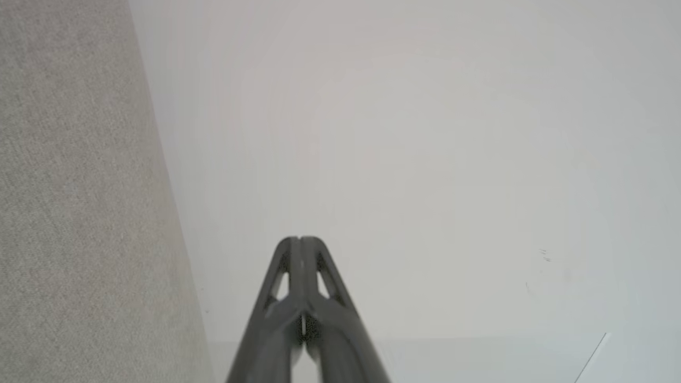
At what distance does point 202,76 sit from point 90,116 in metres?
0.287

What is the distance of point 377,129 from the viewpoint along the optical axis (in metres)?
0.558

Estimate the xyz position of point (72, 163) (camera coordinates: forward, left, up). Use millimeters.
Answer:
(219, 162, 17)

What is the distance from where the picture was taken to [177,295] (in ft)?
1.340

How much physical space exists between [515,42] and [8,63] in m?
0.526

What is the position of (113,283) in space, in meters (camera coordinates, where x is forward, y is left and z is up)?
(0.263, 0.162, -0.066)

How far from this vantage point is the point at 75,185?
0.728 ft

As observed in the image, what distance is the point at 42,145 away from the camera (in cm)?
19.3

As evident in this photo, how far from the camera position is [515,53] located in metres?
0.516

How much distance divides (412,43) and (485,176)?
233mm

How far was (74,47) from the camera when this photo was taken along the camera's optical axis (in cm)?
22.5

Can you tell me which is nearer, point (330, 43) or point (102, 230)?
point (102, 230)

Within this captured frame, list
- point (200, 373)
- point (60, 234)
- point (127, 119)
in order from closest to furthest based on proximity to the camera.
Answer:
point (60, 234)
point (127, 119)
point (200, 373)

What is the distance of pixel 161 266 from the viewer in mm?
360

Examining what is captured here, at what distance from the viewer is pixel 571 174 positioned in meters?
0.605

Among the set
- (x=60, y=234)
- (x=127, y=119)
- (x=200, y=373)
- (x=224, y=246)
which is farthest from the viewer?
(x=224, y=246)

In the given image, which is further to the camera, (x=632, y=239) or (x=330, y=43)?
(x=632, y=239)

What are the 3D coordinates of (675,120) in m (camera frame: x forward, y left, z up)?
(0.567, -0.465, 0.099)

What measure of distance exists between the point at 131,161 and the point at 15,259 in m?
0.144

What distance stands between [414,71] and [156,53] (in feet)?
1.123

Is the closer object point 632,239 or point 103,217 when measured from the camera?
point 103,217

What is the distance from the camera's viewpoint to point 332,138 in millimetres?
561

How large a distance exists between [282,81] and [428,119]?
20.9 centimetres
